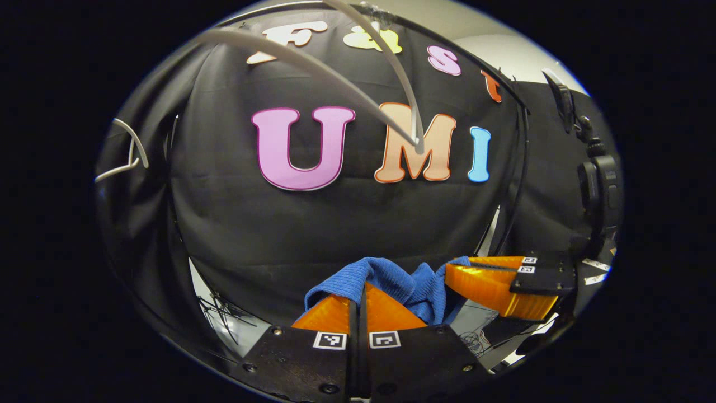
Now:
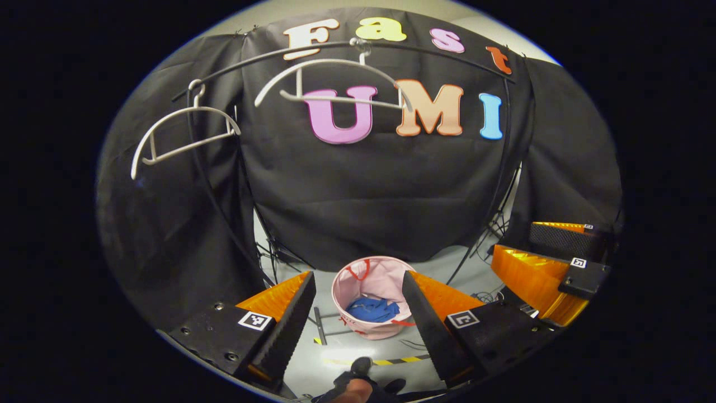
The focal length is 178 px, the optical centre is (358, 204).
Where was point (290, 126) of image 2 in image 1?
[233, 158]
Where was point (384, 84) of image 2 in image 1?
[364, 109]
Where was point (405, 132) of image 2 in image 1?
[385, 178]
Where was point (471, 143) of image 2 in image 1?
[458, 188]
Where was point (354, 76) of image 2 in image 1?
[327, 92]
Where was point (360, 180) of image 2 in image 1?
[321, 240]
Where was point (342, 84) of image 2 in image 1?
[309, 102]
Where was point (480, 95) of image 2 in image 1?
[471, 129]
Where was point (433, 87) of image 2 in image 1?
[424, 117]
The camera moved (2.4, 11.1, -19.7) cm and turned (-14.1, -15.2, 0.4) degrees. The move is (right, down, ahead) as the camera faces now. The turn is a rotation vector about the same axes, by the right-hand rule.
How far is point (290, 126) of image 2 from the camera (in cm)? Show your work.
Match in image 1: (233, 158)
Lens distortion: too large to triangulate
Depth ≈ 64.9 cm
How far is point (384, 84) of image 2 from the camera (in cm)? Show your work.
Match in image 1: (364, 109)
Lens distortion: too large to triangulate
Depth ≈ 55.2 cm
